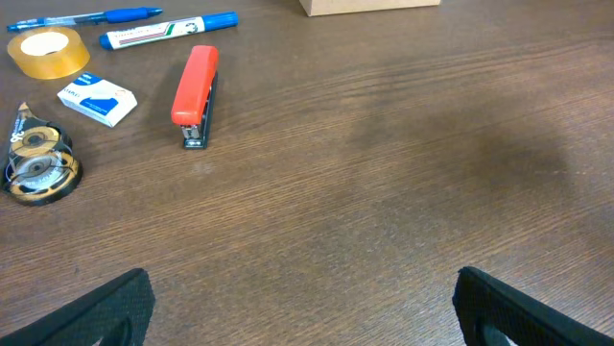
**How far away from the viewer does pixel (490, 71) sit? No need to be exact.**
0.35 m

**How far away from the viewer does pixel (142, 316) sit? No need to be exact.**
0.09 m

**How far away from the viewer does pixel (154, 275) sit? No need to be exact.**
0.19 m

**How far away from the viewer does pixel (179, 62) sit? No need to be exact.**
0.31 m

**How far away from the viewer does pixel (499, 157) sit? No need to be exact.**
0.28 m

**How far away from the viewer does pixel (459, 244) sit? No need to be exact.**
0.22 m

